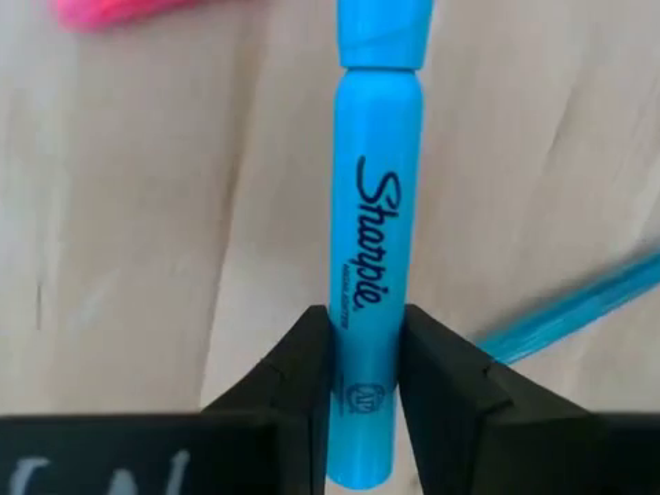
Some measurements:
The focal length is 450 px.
Seen from the camera, the spot at column 347, row 37 lies at a depth of 7 cm.
distance from the light blue marker @ column 371, row 235 to the spot at column 347, row 37 is roughly 3 cm
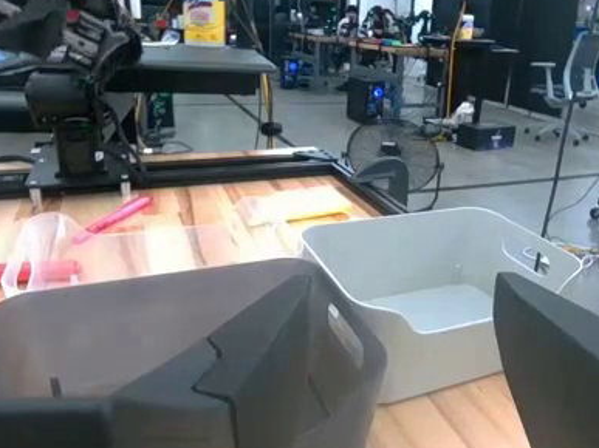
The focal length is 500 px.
Seen from the camera, the spot at column 174, row 379 lies at a depth of 6 cm.
distance from the spot at column 364, row 342 to the spot at column 61, row 116 is roughly 57 cm
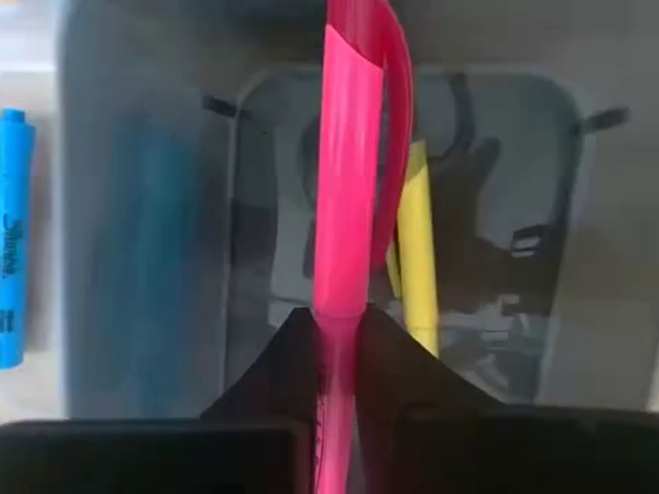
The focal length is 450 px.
Seen from the camera, the pink marker @ column 346, row 163 lies at a depth of 9 cm.
distance from the yellow marker @ column 416, row 247 to the pink marker @ column 346, row 163 is roughly 8 cm
